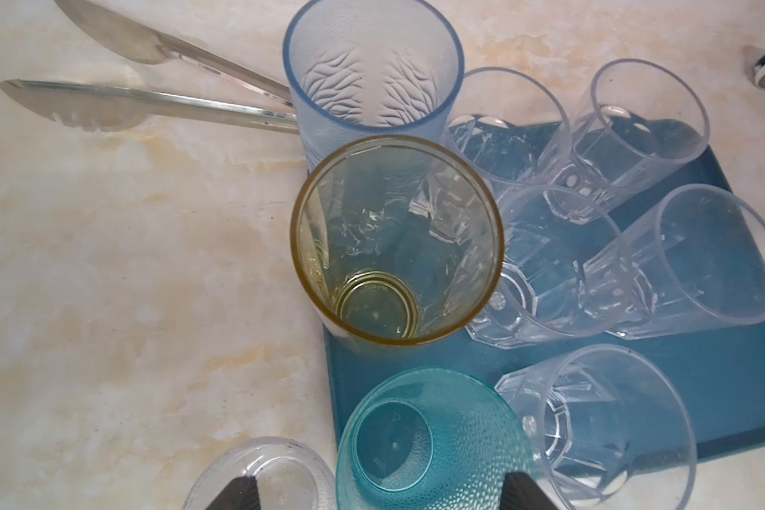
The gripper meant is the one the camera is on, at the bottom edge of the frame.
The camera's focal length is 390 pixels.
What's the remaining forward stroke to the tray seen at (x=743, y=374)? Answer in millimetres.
181 millimetres
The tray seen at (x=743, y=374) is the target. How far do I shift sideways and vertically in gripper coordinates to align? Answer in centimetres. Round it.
right by 30 centimetres, then down by 11 centimetres
